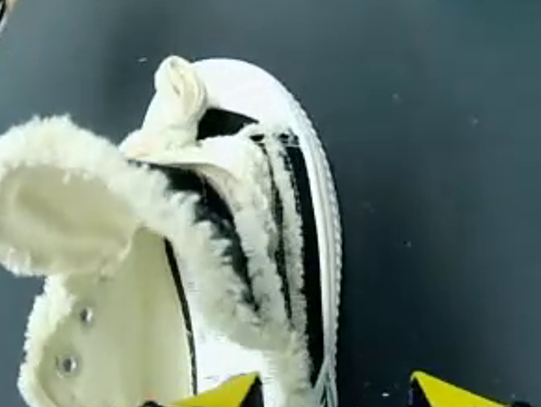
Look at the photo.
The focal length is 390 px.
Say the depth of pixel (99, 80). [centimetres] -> Depth: 27.9 centimetres.
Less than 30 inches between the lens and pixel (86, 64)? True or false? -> True
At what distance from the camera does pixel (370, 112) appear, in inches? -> The camera is 8.7 inches from pixel (370, 112).
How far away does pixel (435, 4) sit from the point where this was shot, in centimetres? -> It's roughly 24.5 centimetres from the lens.
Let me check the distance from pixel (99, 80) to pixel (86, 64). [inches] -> Straight line: 1.3 inches.
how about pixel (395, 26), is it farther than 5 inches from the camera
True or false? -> True
